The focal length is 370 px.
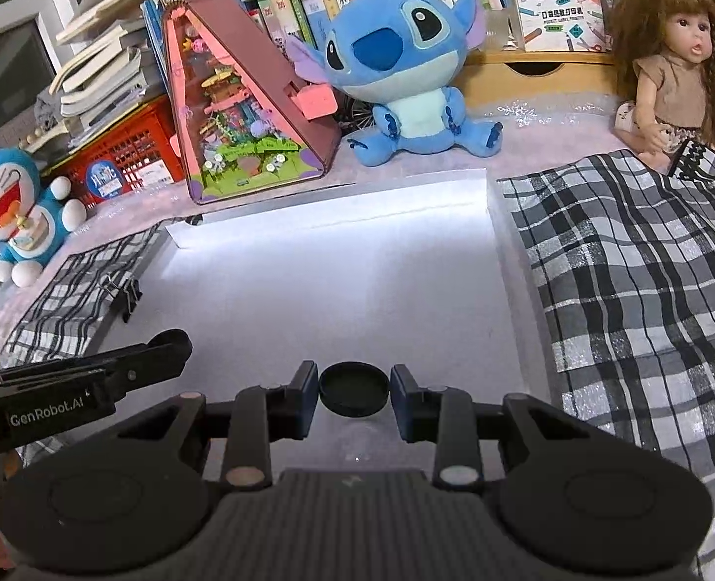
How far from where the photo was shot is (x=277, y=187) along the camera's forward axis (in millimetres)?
398

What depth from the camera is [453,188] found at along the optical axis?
10.36 inches

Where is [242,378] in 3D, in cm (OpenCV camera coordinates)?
(-7.0, 5.4, 21.2)

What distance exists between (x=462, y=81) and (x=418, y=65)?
0.12 metres

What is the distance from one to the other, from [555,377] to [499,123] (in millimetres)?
275

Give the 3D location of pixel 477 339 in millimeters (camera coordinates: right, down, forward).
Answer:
(65, 27, 191)

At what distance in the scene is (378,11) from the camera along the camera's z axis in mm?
259

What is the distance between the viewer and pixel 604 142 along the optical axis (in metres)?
0.31

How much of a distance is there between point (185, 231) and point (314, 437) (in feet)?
0.80

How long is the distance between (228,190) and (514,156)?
32.5 centimetres

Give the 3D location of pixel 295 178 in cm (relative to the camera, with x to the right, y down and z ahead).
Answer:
(-6.8, -12.4, 39.0)

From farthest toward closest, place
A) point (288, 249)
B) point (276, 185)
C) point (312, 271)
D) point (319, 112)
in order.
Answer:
point (276, 185) > point (319, 112) > point (288, 249) > point (312, 271)

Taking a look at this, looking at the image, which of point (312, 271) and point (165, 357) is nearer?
point (165, 357)

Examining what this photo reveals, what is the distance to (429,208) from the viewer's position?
275 mm

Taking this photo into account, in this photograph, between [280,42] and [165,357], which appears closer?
[165,357]

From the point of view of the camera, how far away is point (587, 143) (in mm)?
310

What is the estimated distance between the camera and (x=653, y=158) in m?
0.25

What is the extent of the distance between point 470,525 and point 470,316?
0.546 feet

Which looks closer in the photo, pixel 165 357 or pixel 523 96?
pixel 165 357

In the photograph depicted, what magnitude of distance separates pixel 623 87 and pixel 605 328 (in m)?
0.35

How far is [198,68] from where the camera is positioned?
1.047ft

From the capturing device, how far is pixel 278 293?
0.25 m

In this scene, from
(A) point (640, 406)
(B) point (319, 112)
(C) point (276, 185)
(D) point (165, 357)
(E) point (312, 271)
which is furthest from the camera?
(C) point (276, 185)
